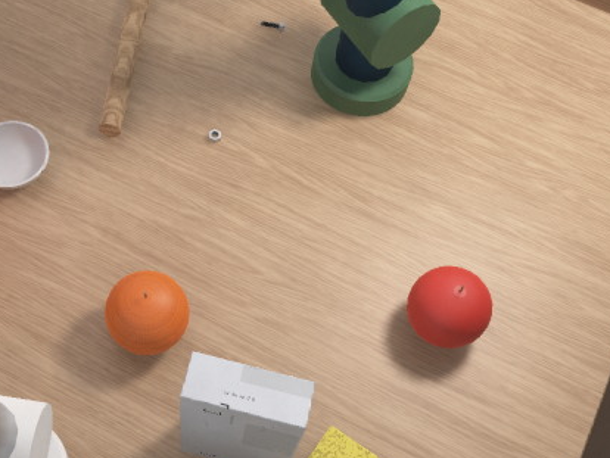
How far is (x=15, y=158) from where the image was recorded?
3.064 ft

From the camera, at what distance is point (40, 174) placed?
91.3 centimetres

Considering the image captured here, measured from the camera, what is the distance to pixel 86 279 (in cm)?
88.3

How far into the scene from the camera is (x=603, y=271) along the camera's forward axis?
37.77 inches

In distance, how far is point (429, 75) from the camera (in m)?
1.055

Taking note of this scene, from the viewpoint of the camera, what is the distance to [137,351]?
813mm

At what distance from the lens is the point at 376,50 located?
0.909 metres

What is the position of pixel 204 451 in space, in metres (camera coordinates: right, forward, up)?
(-0.092, 0.795, -0.203)

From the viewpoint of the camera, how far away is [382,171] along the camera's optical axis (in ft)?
3.234

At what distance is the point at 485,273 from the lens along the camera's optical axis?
94.2cm

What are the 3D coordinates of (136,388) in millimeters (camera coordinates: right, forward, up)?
(-162, 836, -154)
